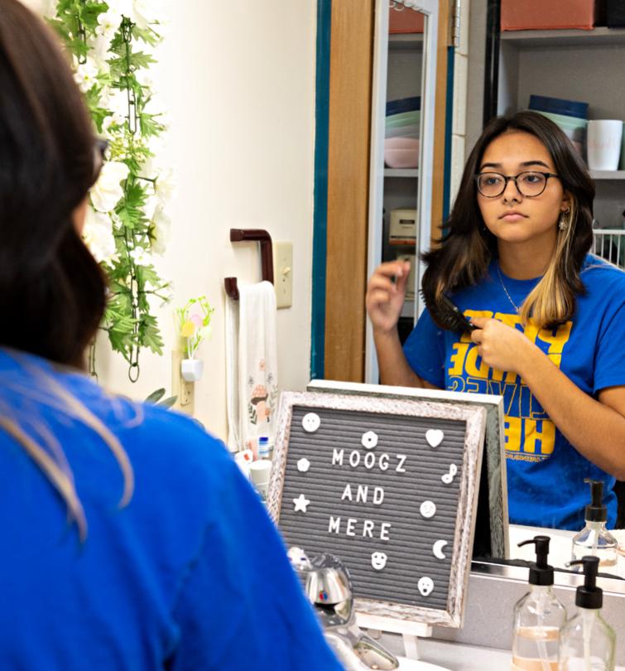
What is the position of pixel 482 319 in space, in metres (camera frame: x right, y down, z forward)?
(0.23, -0.02, 1.25)

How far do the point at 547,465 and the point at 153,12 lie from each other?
2.52 ft

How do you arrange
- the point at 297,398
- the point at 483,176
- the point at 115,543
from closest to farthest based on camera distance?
the point at 115,543
the point at 297,398
the point at 483,176

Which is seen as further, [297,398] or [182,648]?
[297,398]

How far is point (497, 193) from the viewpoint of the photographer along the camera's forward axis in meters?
1.26

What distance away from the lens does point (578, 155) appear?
1220mm

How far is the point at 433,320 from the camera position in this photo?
4.29ft

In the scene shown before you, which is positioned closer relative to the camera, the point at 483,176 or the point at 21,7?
the point at 21,7

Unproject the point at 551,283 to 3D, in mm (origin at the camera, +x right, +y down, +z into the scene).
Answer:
(318, -69, 1222)

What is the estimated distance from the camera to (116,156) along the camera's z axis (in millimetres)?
1107

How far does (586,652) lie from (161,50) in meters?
0.92

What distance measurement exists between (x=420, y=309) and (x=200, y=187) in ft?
1.21

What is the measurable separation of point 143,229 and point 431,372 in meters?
0.43

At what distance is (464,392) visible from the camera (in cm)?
117

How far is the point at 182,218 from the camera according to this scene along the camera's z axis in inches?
52.2

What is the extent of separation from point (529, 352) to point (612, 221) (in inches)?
8.5

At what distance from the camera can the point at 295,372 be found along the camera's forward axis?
142cm

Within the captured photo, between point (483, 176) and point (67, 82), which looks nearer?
point (67, 82)

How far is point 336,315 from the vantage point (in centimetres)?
146

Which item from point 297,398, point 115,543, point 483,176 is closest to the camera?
point 115,543

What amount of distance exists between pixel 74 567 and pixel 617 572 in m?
0.84

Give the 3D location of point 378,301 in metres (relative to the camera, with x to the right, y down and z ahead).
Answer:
(0.10, -0.05, 1.35)

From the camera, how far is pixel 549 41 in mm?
1236
